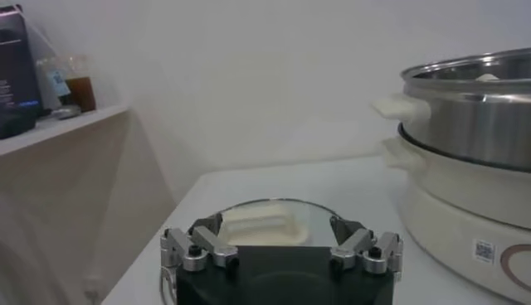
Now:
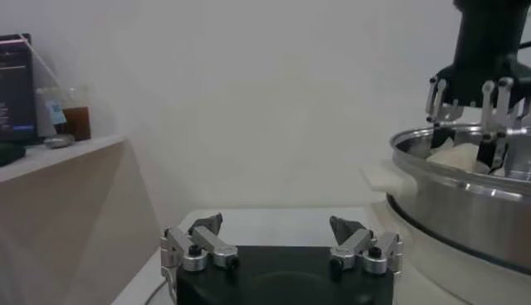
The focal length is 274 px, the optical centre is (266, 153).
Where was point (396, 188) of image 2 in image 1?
[409, 113]
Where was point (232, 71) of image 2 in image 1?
[232, 28]
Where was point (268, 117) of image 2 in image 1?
[272, 73]
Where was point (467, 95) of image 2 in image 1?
moved
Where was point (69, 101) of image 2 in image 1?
[70, 72]
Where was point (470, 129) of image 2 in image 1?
[483, 60]
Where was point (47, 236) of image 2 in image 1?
[66, 211]
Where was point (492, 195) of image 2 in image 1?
[510, 101]
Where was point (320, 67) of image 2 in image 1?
[322, 16]
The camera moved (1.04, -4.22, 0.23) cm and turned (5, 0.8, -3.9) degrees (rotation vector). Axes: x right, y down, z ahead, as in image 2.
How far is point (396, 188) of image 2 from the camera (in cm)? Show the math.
Same point in image 1: (409, 113)
Lens distortion: small
With the camera's turn undone = (409, 113) rotated by (-5, -0.8, 3.9) degrees = (405, 147)
Shift in y = 147 - 188 = -41 px
Pixels from centre = 147 - 153 = -6 px
Depth = (focal length * move down - pixels from centre * move ahead) / shift = (274 * (-4.22) - (-6) * 0.23) / (-41) = (-1156.28 - (-1.38)) / (-41) = -1154.9 / (-41) = 28.2 cm
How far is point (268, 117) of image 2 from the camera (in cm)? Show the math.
Same point in image 1: (272, 73)
Lens distortion: small
With the camera's turn undone = (272, 73) rotated by (-5, -0.8, 3.9) degrees = (273, 99)
Shift in y = 99 - 117 = -18 px
Pixels from centre = 99 - 153 = -54 px
Depth = (focal length * move down - pixels from centre * move ahead) / shift = (274 * (-4.22) - (-54) * 0.23) / (-18) = (-1156.28 - (-12.42)) / (-18) = -1143.86 / (-18) = 63.5 cm
